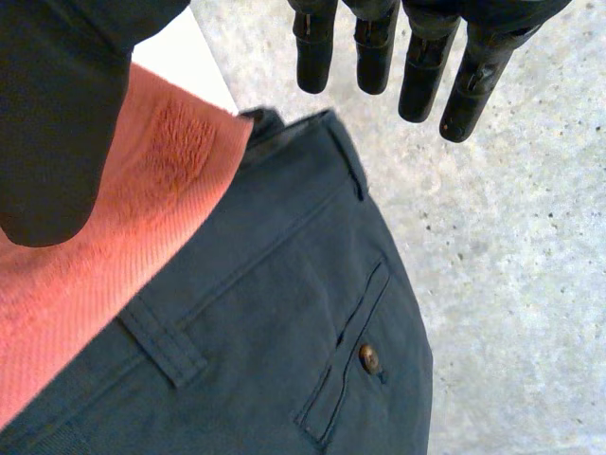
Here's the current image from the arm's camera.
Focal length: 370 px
Input: I need to know which is nearer the camera, the surface at x=130, y=440 or the surface at x=430, y=338.
Output: That would be the surface at x=130, y=440.
Input: checking depth order, the surface at x=345, y=101 or the surface at x=472, y=311 nearer the camera?
Output: The surface at x=345, y=101 is closest.
Input: I need the actual distance from the surface at x=586, y=246 to the surface at x=472, y=311, not the on-screen one. A rough figure will do.
Output: Looks like 20 cm.
Input: For this image, determine the depth of the surface at x=308, y=320. A rough figure will do.
Output: The surface at x=308, y=320 sits about 18 cm away.
Input: Measure how far the surface at x=386, y=91 and the surface at x=308, y=320 are from each other. A rough figure will do.
Output: I get 44 cm.
Input: Camera-to-surface at x=586, y=246 range? A rough figure will do.
Output: Maybe 58 cm.
Input: Give an estimate of the distance between the surface at x=130, y=440 and the surface at x=430, y=338. A rough figure will do.
Output: It comes to 66 cm.
Input: Give me the range from the camera to the surface at x=386, y=91. A rough figure will do.
Output: Close to 54 cm.
